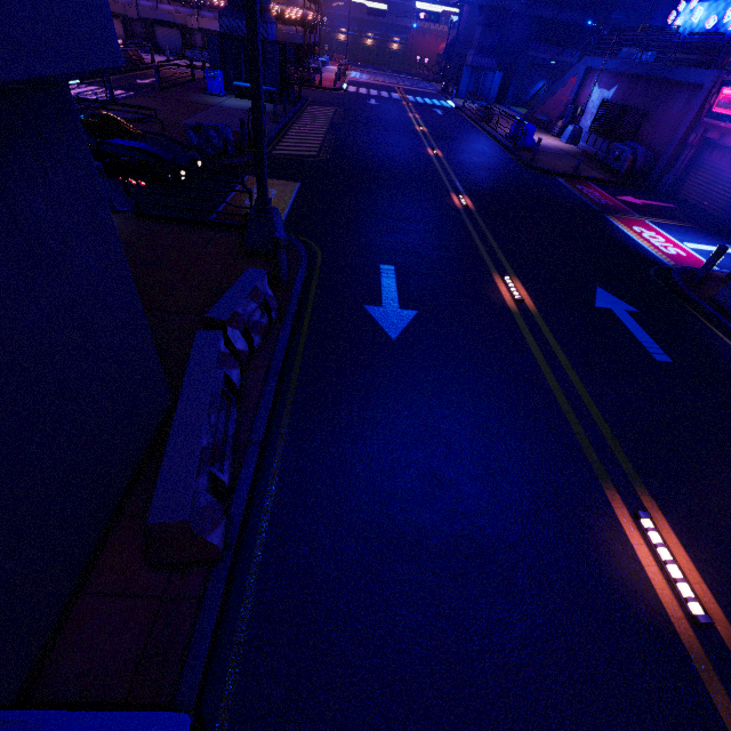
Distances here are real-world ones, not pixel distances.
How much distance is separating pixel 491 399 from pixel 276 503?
3672mm

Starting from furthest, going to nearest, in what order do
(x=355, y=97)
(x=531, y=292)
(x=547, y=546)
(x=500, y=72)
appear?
1. (x=500, y=72)
2. (x=355, y=97)
3. (x=531, y=292)
4. (x=547, y=546)

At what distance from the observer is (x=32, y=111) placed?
232 centimetres

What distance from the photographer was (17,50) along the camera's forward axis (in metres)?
1.88

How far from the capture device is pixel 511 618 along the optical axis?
12.0 feet

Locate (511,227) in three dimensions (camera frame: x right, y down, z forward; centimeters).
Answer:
(479, -453, 1203)

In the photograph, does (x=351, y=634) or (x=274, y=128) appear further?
(x=274, y=128)

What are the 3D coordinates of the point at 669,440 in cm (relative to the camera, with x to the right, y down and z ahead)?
(481, 118, 577)

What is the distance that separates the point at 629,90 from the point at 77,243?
97.5ft

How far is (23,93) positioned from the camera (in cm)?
224

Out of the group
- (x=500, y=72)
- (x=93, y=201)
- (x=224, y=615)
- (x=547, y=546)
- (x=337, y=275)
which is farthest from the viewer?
(x=500, y=72)

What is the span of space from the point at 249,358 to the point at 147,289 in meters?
2.67

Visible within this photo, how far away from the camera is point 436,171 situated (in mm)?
16094

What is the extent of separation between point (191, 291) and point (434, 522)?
5.68 metres

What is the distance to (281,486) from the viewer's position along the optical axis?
4.37 meters

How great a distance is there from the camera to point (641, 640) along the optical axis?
366cm

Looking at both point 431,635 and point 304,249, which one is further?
point 304,249

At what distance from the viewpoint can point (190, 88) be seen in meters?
22.4

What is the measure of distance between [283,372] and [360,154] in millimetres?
14545

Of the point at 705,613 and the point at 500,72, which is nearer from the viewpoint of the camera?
the point at 705,613

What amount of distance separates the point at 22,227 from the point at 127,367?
162cm

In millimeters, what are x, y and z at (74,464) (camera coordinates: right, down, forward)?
(-2409, 819, 3029)

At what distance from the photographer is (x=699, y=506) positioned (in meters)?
4.93
